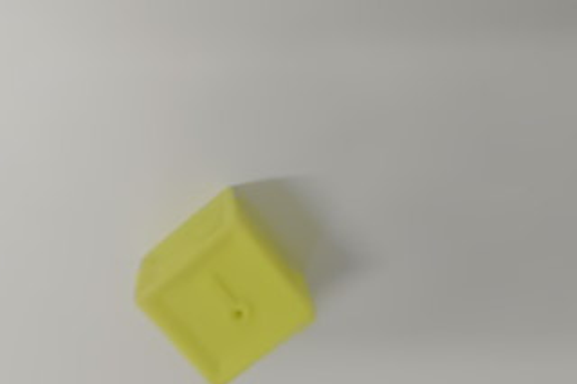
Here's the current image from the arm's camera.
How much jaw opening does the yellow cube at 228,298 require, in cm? It's about 5.6cm across.
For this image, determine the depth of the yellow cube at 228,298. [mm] About 365mm.
